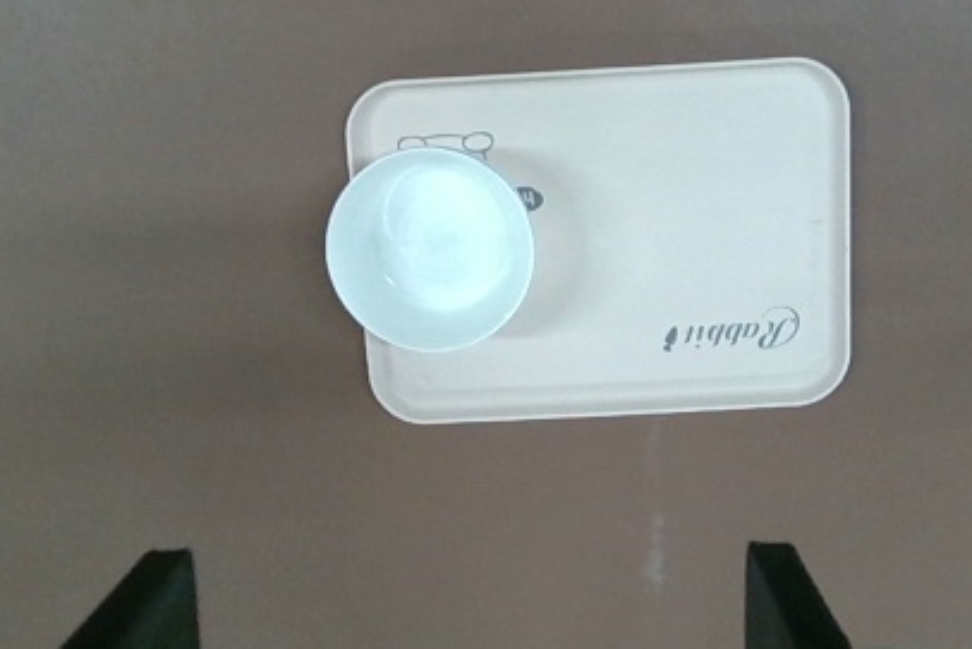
I'm aiming for the bowl at pixel (x=434, y=252): left or right from here?
left
how much further forward from the fingertips to the bowl at pixel (x=434, y=252)
(Unit: inches)
16.1 inches
